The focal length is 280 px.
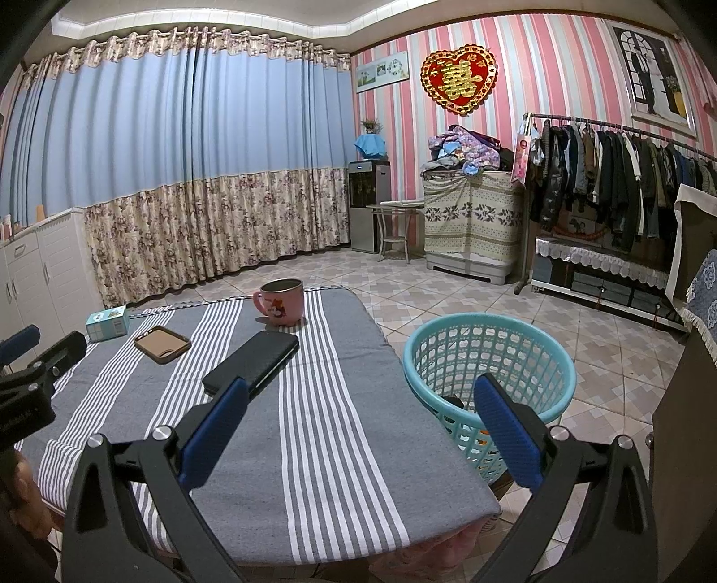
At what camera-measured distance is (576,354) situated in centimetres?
105.7

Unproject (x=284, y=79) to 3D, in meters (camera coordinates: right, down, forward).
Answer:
(-0.803, -2.287, 2.203)

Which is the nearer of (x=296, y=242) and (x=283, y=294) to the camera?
(x=283, y=294)

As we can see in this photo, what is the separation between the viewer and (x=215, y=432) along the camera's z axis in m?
0.071

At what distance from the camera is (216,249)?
2313 mm

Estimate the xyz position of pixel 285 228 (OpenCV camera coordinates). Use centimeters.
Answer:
(-79.0, -70.1, 278.7)

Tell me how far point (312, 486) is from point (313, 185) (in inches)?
118.35

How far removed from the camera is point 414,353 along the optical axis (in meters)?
0.371

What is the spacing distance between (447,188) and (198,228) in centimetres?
216.3

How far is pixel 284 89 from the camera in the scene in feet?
7.377

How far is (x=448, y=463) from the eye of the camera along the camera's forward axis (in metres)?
0.207

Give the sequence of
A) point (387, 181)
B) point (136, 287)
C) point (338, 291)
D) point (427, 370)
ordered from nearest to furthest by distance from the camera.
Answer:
1. point (427, 370)
2. point (338, 291)
3. point (136, 287)
4. point (387, 181)

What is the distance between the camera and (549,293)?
177.3 centimetres

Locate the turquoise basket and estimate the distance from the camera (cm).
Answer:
(489, 359), 45.4 cm

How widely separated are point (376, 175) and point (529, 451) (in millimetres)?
3008

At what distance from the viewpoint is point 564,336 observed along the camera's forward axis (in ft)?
4.000

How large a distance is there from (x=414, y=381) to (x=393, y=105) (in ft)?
10.379

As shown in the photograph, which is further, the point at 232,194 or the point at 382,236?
the point at 382,236
